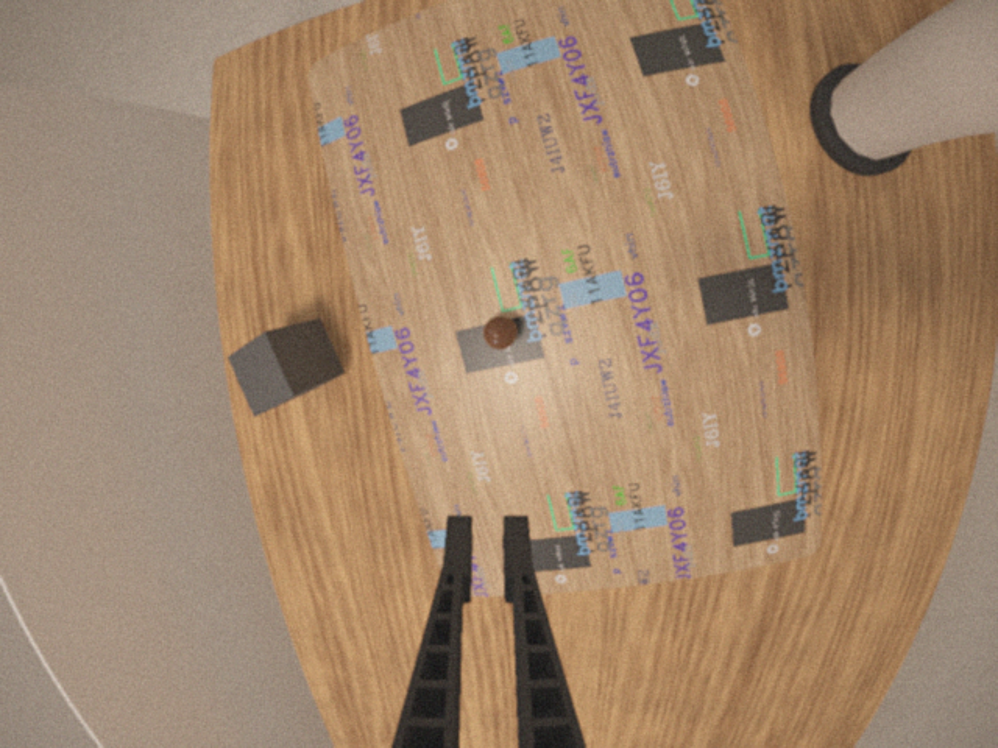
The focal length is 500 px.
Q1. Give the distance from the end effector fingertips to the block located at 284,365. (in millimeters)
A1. 288

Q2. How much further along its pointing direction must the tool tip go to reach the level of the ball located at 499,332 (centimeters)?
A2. 23.5

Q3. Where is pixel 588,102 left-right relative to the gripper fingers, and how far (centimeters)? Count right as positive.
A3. +7.8

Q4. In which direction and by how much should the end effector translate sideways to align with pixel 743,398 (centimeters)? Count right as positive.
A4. +20.0

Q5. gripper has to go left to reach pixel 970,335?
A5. no

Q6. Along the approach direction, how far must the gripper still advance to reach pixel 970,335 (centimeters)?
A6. 15.5

